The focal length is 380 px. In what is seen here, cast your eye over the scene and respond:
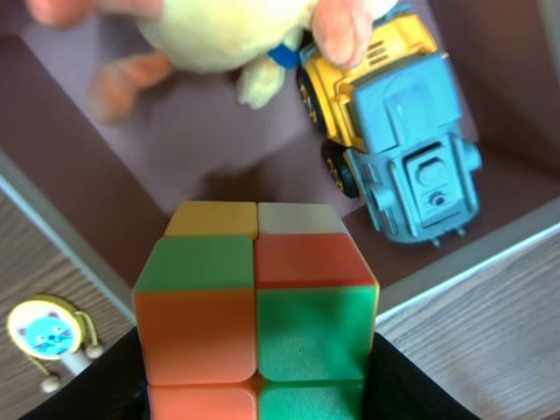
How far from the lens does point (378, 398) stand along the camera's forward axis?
0.080 metres

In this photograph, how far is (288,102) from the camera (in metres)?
0.214

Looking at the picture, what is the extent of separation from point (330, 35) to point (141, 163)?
5.12 inches

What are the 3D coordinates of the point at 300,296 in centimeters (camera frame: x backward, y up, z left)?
(-7.4, -1.7, -0.4)

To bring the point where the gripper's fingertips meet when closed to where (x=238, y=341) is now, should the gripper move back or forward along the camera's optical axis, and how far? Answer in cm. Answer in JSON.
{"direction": "back", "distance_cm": 1.8}

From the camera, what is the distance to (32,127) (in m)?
0.155

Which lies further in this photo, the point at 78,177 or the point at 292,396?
the point at 78,177

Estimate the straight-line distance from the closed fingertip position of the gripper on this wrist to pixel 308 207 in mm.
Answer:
42

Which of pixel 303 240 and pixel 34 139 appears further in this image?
pixel 34 139

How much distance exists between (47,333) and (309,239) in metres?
0.247

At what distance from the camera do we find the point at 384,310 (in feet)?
0.557

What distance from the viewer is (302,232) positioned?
0.095 metres

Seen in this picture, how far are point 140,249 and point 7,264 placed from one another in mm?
125

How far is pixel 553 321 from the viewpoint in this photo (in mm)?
304

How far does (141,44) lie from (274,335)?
17.8cm

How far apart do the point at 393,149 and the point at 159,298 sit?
0.122m

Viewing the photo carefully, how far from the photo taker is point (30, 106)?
0.534ft

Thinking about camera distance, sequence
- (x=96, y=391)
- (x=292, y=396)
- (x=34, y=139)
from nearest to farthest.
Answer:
(x=96, y=391), (x=292, y=396), (x=34, y=139)

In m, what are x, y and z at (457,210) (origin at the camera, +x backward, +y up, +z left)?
(-0.173, 0.000, -0.079)

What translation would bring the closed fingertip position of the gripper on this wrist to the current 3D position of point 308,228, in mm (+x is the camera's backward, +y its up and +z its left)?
(-3, 30, -13)

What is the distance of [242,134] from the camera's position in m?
0.219

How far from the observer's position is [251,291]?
73 millimetres

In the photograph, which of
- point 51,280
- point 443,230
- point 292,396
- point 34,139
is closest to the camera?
point 292,396

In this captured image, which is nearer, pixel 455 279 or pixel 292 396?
pixel 292 396

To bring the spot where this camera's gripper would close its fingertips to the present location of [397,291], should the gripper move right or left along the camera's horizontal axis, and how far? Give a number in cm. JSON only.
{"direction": "right", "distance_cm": 5.9}

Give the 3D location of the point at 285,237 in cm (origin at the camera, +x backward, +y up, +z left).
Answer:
(-9.3, -0.7, -0.1)

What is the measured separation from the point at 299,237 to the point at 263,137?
0.137m
